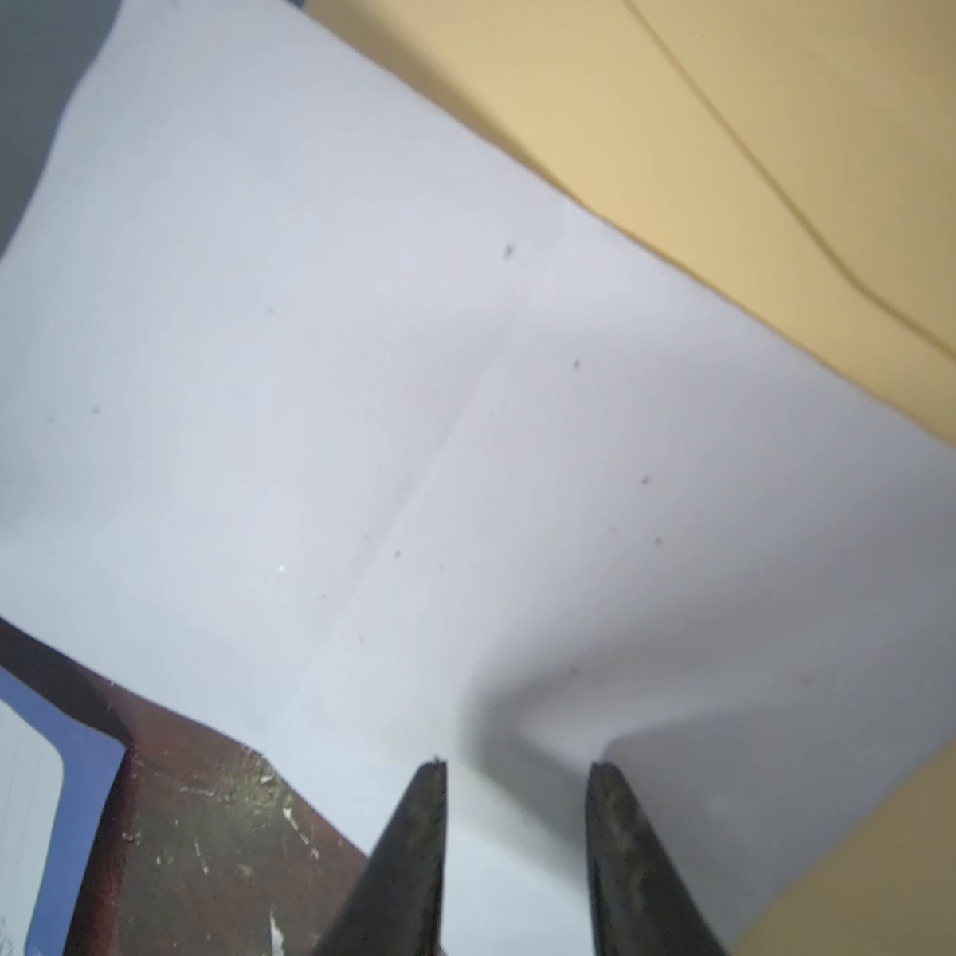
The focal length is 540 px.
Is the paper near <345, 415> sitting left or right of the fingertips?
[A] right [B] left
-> B
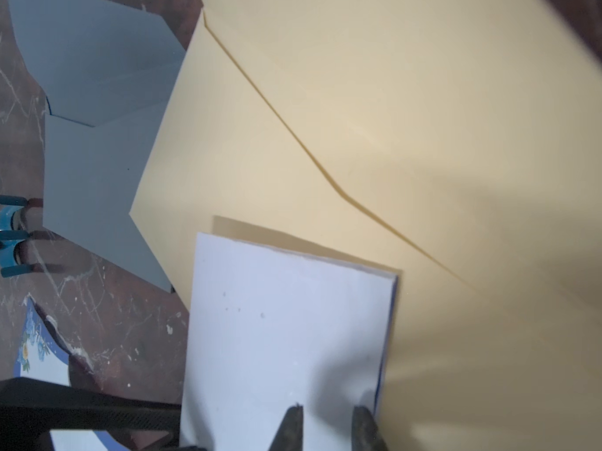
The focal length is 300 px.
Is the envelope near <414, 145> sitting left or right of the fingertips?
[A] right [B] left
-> A
